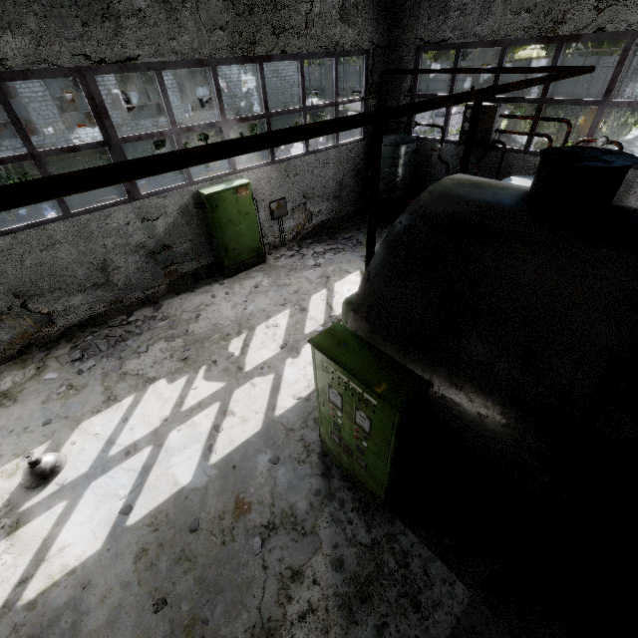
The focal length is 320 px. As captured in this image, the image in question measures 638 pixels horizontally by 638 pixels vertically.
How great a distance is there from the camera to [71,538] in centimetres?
447

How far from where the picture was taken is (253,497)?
4.76m

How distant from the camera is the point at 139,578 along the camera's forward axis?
4.08 meters

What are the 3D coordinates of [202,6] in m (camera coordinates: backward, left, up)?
(-6.71, 2.44, 6.57)

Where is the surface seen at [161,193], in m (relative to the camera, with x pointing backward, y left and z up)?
(-7.84, 3.86, 3.08)

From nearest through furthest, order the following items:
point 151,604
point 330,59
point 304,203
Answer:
1. point 151,604
2. point 304,203
3. point 330,59

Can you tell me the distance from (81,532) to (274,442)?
2.92m

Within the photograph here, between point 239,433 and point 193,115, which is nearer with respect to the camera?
point 239,433

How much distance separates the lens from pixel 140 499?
482 cm

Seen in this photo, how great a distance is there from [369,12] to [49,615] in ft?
47.3

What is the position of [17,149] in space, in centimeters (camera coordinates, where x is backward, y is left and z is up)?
(-2198, 2078, 1171)

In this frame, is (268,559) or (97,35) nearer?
(268,559)

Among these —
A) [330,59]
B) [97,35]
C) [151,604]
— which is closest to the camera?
[151,604]

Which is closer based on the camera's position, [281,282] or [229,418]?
[229,418]

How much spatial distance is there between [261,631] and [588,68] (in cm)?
1101

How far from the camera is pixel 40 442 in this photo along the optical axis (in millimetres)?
5668

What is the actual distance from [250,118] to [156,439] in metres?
8.02

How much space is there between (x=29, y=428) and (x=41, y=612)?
10.6 feet

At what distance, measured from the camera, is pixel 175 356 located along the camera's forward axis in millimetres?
7152

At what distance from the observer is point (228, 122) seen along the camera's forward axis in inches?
320

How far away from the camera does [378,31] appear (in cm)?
976

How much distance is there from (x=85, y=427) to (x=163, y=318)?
3.10 m

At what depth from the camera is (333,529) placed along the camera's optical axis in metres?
4.39
